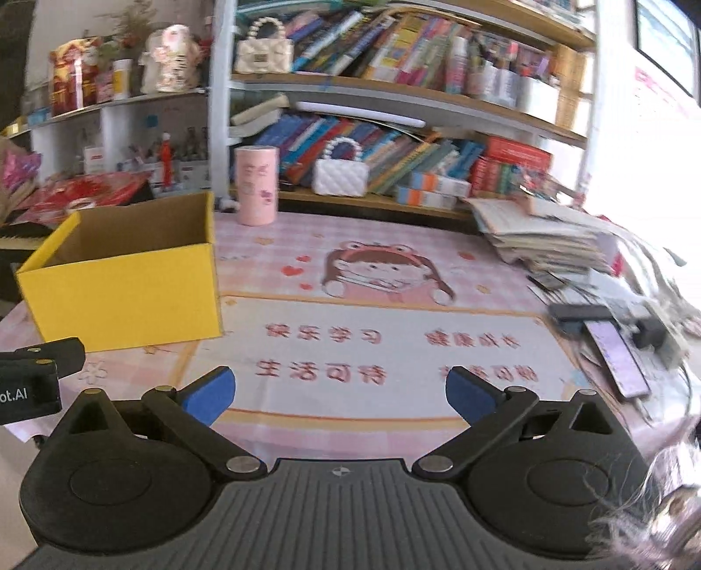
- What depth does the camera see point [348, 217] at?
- Looks like 796 millimetres.
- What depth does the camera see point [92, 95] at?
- Looks like 647 millimetres.
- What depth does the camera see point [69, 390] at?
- Looks like 254 millimetres.
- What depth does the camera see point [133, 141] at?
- Looks like 852 millimetres.
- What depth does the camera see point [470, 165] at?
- Looks like 768 millimetres.
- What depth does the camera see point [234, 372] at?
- Looks like 322 millimetres.
